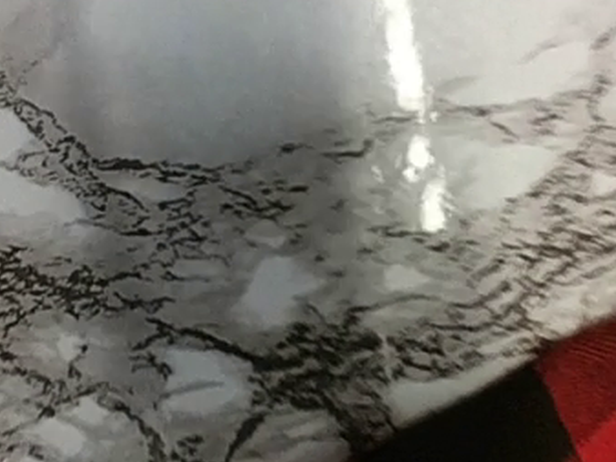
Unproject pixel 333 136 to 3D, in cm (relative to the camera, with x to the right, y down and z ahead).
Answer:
(0.4, -1.6, 10.4)

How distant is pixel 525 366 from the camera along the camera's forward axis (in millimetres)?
113

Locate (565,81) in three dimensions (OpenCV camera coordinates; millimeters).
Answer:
(45, -26, 100)

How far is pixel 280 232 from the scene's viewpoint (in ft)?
0.355

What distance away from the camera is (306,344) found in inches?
4.46

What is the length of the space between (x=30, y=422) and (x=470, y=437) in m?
0.092

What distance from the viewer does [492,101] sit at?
0.101 meters

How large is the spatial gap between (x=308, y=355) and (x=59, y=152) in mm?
59

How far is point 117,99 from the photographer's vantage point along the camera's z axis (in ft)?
0.338

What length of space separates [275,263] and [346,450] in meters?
0.042

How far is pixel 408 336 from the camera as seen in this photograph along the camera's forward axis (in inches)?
4.43

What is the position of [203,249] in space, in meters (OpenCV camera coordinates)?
(-0.019, 0.003, 0.109)

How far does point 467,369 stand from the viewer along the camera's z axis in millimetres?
114

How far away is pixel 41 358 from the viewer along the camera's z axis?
4.56 inches

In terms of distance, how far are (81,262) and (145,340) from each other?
0.019m

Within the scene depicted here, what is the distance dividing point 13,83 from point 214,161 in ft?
0.135

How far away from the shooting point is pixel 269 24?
9.9 centimetres

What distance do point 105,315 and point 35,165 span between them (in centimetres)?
3.1
